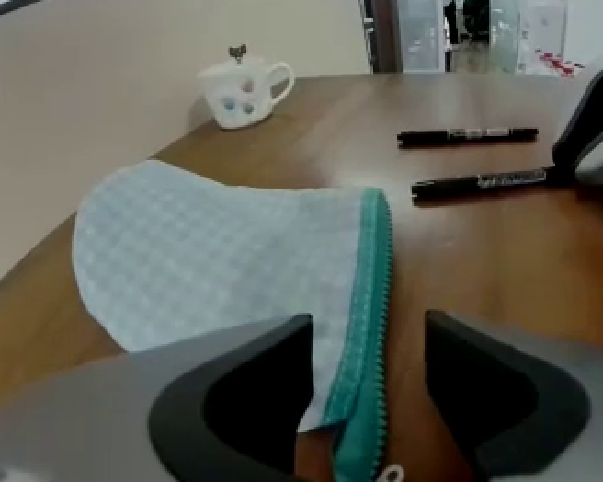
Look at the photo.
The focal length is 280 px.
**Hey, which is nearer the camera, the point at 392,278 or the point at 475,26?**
The point at 392,278

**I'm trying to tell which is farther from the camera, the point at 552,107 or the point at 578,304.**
The point at 552,107

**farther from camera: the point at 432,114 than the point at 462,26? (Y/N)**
N

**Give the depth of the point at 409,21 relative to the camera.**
249.3 centimetres

